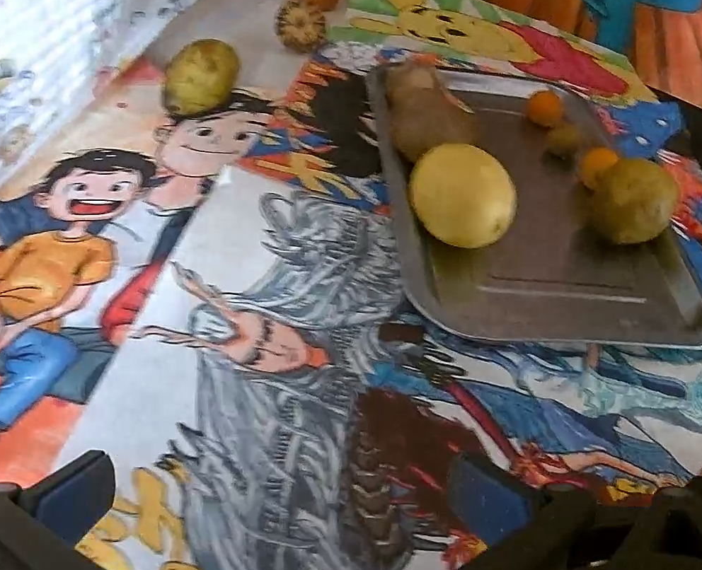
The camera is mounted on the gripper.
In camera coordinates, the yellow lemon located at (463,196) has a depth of 26.0 centimetres.
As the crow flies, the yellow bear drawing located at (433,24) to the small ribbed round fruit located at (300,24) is 20.2 centimetres.
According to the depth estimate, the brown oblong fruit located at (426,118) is 30.5 centimetres from the camera.
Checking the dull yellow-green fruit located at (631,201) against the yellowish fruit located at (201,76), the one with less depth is the dull yellow-green fruit.
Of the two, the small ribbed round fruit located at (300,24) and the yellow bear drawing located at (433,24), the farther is the yellow bear drawing.
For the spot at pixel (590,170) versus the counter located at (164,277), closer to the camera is the counter located at (164,277).
